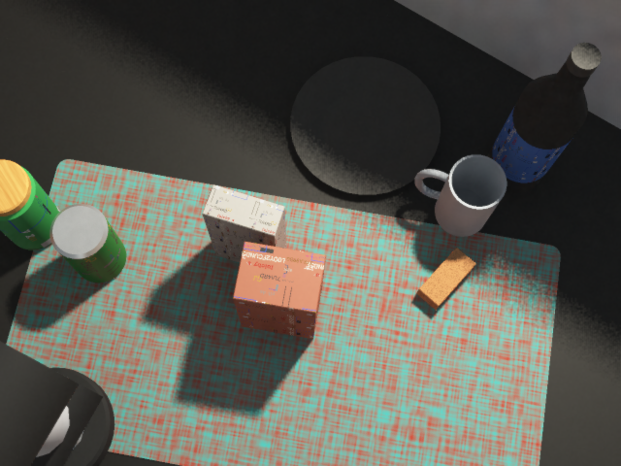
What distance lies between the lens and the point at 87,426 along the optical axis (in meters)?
1.018

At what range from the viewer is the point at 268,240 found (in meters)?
0.972

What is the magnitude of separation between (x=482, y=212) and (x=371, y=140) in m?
0.203

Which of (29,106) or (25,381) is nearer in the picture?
(25,381)

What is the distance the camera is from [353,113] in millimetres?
1175

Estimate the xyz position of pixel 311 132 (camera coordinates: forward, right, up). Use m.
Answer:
(1.159, 0.002, 0.133)

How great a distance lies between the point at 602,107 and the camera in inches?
45.67

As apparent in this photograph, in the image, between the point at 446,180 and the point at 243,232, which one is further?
the point at 446,180

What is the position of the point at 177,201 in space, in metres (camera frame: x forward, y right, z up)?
(1.138, -0.173, 0.041)

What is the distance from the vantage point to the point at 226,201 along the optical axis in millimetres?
959

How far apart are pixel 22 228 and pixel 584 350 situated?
0.698 meters

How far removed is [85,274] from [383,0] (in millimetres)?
557

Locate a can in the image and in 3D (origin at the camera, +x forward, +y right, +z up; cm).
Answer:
(88, 243), at (99.3, -25.1, -1.2)

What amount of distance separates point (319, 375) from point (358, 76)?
15.93 inches

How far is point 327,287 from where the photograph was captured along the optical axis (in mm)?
1107

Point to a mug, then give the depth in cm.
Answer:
[472, 187], 113.5 cm

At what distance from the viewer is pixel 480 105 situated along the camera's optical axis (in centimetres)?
118.6

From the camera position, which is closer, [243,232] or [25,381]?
[25,381]

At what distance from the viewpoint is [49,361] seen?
1.075 metres
